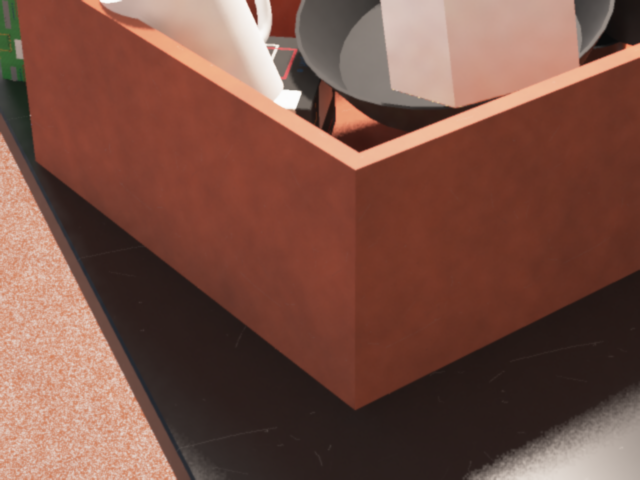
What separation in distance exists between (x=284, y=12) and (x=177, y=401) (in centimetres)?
44.7

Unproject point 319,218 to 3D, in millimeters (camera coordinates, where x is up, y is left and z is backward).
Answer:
(13, 0, -949)

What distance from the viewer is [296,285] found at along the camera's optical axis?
3.273 ft

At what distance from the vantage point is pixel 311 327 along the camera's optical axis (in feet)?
3.28

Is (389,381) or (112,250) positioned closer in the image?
(389,381)

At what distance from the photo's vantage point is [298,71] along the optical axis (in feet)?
3.99

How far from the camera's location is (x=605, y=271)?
1.10 meters

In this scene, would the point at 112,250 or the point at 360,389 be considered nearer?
the point at 360,389

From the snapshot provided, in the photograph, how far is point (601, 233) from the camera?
1074 millimetres

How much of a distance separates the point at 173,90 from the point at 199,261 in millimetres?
123

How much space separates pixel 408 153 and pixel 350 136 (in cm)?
36.3

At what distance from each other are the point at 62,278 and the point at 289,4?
1.10 m

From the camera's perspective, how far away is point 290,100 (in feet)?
3.86

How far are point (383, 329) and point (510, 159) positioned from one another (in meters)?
0.13

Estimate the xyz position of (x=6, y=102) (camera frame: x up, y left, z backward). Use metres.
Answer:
(0.115, 0.262, -1.346)

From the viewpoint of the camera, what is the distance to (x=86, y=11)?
1103 millimetres

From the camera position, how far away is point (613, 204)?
3.507ft

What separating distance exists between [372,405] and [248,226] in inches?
5.43

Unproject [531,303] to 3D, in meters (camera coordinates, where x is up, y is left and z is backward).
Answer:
(-0.042, -0.139, -1.059)

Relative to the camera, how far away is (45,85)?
1.20m

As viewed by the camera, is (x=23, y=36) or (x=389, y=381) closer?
(x=389, y=381)
